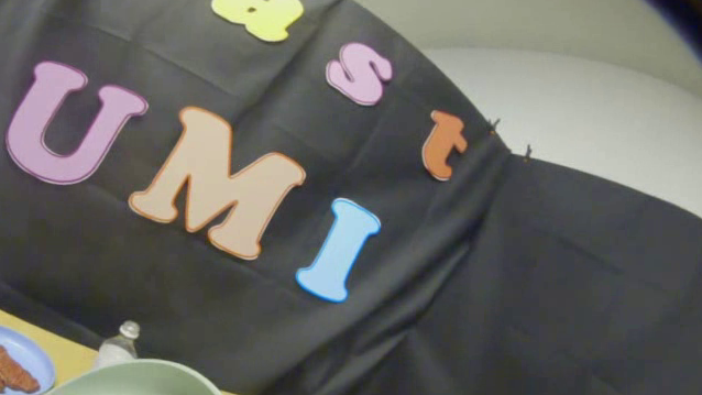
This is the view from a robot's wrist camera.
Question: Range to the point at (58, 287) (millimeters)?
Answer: Somewhere near 617 millimeters.

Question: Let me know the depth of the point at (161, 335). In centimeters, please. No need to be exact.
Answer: About 74 centimeters from the camera.

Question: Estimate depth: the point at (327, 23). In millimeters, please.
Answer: Approximately 1059 millimeters.

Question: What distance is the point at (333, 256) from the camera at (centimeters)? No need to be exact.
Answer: The point at (333, 256) sits about 100 centimeters away.

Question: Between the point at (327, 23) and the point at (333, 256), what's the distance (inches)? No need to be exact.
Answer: I'd say 33 inches.

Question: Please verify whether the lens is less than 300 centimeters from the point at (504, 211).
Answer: Yep.

